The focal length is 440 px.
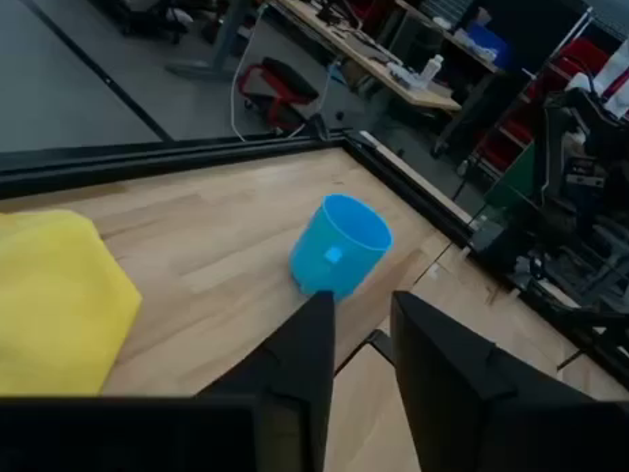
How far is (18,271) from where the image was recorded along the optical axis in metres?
0.280

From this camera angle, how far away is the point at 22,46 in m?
2.311

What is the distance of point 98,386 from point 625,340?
31.60 inches

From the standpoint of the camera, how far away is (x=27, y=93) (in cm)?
203.7

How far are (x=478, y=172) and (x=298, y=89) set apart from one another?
1824 mm

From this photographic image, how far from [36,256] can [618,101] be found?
2.318 m

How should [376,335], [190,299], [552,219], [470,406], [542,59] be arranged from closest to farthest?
[470,406]
[190,299]
[376,335]
[552,219]
[542,59]

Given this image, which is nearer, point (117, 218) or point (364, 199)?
point (117, 218)

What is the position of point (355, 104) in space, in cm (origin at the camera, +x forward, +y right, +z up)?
(373.5, 34.8, 111.9)

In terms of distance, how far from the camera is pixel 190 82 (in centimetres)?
296.1

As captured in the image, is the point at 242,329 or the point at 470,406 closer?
the point at 470,406

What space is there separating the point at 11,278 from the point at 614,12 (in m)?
4.505

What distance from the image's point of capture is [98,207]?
0.419 m

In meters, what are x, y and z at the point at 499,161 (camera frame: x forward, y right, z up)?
(3.702, 1.573, 0.635)

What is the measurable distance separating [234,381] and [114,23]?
143.14 inches

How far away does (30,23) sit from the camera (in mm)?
2534

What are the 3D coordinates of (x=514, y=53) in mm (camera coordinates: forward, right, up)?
(3734, 1721, 1568)

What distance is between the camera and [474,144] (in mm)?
3782

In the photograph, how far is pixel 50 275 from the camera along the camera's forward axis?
0.291m

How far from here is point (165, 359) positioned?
0.332 meters

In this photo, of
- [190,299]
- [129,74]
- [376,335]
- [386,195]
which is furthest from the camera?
[129,74]

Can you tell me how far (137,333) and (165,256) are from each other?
0.311ft

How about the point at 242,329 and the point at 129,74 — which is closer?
the point at 242,329
